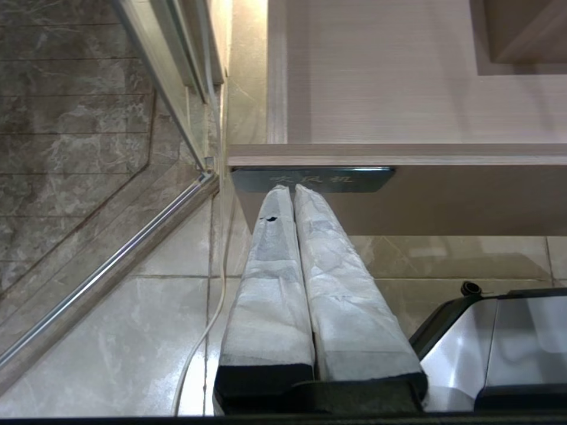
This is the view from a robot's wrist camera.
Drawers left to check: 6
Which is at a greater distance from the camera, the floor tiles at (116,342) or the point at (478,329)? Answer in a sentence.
The floor tiles at (116,342) is farther.

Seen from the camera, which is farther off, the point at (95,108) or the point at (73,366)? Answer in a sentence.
The point at (95,108) is the more distant one.

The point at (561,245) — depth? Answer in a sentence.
The point at (561,245) sits about 54.2 cm away.

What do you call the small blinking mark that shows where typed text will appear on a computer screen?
The cursor

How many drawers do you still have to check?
I still have 6 drawers to check.

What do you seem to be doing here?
I seem to be reaching for the front edge of a wooden cabinet, perhaps to open a drawer.

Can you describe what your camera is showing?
My two white-wrapped gripper fingers are reaching toward a dark plate on the edge of a light wooden cabinet, with a tiled floor, a pale cable and a glass panel to the left.

